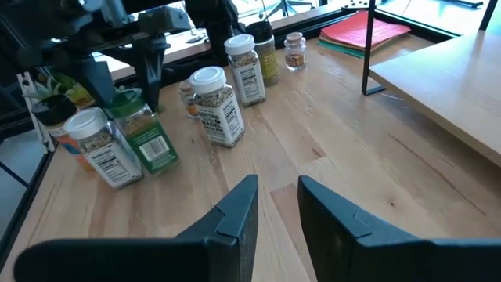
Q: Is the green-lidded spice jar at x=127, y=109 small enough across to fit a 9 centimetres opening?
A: yes
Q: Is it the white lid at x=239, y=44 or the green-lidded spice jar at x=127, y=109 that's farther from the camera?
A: white lid
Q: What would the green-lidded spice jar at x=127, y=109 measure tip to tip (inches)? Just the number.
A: 4.2
